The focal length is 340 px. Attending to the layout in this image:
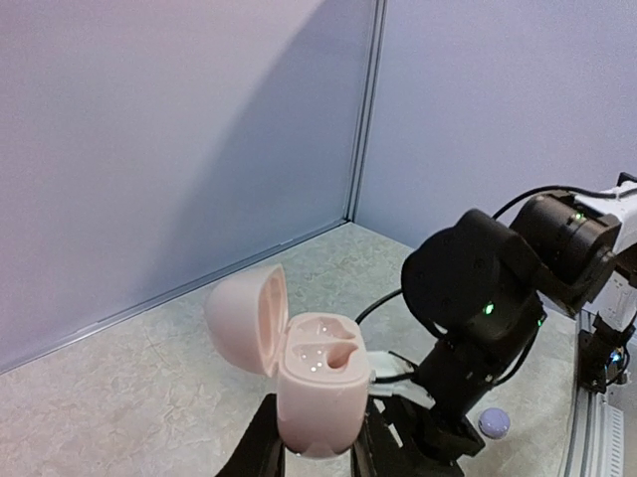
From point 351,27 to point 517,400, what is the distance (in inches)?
35.43

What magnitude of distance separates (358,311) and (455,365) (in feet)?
1.392

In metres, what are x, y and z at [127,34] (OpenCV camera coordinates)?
(-0.277, -0.295, 0.388)

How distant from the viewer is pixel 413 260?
19.5 centimetres

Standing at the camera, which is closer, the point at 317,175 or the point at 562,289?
the point at 562,289

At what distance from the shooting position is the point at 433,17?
2.394 feet

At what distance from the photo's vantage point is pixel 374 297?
0.680 metres

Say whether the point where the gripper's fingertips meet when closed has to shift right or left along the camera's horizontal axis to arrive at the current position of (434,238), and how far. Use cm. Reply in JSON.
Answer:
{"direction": "right", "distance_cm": 6.9}

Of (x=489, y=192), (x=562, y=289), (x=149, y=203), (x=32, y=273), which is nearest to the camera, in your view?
(x=562, y=289)

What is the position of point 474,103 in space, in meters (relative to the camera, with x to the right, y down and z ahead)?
(0.396, -0.324, 0.742)

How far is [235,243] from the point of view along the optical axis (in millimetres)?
736

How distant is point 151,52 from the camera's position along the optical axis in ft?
1.412

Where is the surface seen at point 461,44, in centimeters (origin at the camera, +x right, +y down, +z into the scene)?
(36.8, -47.9, 71.1)

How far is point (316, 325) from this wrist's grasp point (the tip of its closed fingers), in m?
0.034

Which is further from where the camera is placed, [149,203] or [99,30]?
[149,203]

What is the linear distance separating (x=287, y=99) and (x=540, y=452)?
806 mm

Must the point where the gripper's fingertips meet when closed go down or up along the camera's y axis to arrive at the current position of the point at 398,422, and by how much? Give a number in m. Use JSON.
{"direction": "down", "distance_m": 0.082}

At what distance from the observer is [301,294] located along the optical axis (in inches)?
26.15

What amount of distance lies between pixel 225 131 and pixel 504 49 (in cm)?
67.6

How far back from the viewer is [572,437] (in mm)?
359

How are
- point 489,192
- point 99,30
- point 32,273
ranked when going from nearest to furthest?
1. point 99,30
2. point 32,273
3. point 489,192

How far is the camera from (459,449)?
0.188 metres

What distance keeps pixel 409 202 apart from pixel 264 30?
603mm

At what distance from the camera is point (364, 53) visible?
843 mm

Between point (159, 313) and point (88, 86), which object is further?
point (159, 313)

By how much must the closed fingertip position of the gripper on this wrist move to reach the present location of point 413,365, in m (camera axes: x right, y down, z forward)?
(0.084, 0.061, 0.177)

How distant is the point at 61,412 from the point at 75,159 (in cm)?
36.2
